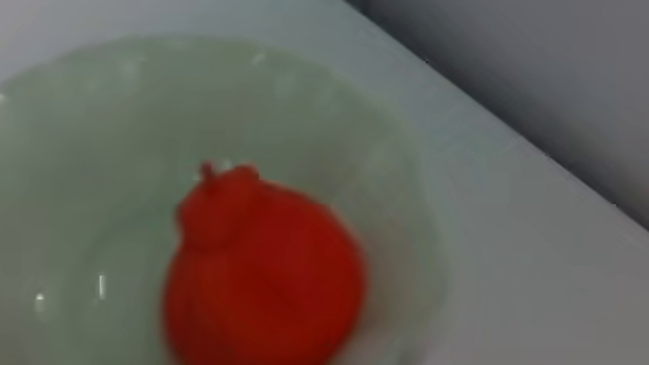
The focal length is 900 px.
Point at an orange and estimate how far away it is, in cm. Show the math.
Location: (262, 283)
Edges: (177, 250), (347, 337)
Span in the image = √((347 − 177)² + (337 − 250)²) = 191 px
True span ≈ 8.0 cm
Distance from the camera = focal length × true span ÷ span in the image = 900 × 8.0 ÷ 191 = 37.7 cm
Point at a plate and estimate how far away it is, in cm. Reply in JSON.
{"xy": [20, 149], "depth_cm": 41.1}
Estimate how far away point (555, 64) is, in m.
0.474
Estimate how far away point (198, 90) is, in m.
0.468
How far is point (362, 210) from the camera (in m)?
0.443
